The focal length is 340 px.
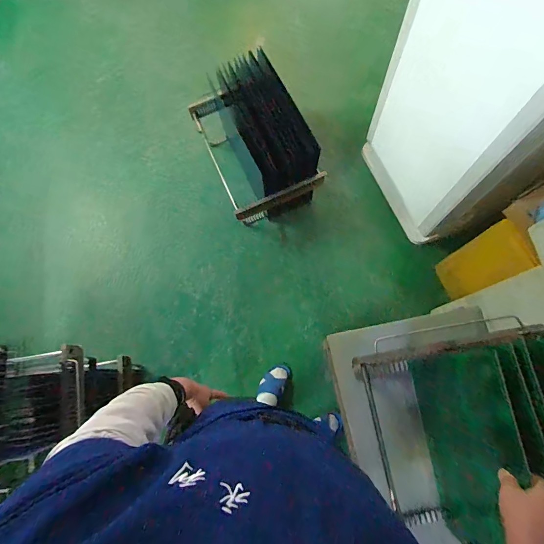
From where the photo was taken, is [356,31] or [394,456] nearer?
[394,456]

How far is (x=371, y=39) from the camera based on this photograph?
84.17 inches

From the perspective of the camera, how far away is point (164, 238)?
1767 mm

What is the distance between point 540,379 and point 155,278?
1539mm

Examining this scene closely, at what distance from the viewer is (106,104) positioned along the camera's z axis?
217.8 cm

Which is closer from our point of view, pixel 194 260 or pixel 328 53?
pixel 194 260

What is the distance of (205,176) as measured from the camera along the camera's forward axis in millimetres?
1839

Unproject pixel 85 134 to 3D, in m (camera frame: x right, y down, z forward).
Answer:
(-1.084, -0.802, 1.988)

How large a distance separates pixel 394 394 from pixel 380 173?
1145mm

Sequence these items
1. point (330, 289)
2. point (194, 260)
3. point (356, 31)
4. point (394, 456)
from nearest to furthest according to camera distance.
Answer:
point (394, 456)
point (330, 289)
point (194, 260)
point (356, 31)

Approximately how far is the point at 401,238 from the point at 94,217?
163.5cm

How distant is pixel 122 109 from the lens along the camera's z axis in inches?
85.62

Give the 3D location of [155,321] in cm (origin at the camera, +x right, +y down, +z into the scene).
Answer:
(-55.0, 23.3, 161.4)

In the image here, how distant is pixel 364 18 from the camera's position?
2.290m

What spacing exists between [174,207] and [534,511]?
1.751 m

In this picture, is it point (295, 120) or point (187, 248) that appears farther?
point (187, 248)

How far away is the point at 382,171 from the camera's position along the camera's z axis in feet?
5.568

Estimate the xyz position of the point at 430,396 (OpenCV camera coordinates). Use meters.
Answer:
(0.426, 0.334, 0.916)

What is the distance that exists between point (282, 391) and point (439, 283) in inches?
34.78

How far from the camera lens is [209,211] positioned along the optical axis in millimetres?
1779

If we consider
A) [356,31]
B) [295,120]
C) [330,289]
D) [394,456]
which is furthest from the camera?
[356,31]

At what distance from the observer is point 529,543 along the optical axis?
0.464 meters

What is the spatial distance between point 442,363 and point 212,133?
165.0cm
